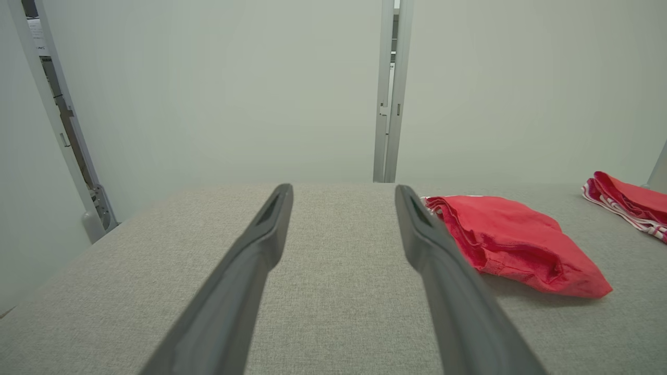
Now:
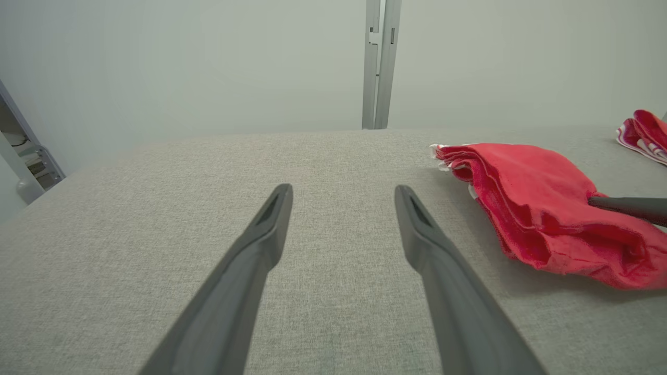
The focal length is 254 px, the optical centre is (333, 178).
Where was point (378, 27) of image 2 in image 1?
[387, 103]
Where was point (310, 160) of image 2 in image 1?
[333, 203]
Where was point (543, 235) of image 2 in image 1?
[485, 249]
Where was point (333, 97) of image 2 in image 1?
[349, 155]
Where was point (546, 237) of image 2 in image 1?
[486, 250]
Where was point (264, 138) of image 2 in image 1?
[296, 186]
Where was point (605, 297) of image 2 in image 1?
[544, 303]
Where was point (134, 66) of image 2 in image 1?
[191, 126]
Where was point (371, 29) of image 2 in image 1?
[381, 104]
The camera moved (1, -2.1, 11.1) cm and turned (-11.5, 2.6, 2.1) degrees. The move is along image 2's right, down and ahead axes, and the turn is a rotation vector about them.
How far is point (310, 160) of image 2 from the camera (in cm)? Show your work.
Same point in image 1: (333, 203)
Lens distortion: small
Without the rotation = (333, 203) rotated by (11.5, -2.6, -2.1) degrees = (321, 152)
Shift in x = 321 - 310 = 11 px
Pixels from centre = 321 - 333 = -12 px
Depth = (focal length * move right - pixels from centre * move ahead) / shift = (254 * 1 - (-12) * 11.1) / 11 = (254 - (-133.2)) / 11 = 387.2 / 11 = 35.2 cm
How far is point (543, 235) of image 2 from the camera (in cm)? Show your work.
Same point in image 1: (485, 249)
Lens distortion: small
Without the rotation = (485, 249) rotated by (11.5, -2.6, -2.1) degrees = (467, 190)
Shift in x = 467 - 543 = -76 px
Pixels from centre = 467 - 333 = 134 px
Depth = (focal length * move right - pixels from centre * move ahead) / shift = (254 * 1 - 134 * 11.1) / (-76) = (254 - 1487.4) / (-76) = -1233.4 / (-76) = 16.2 cm
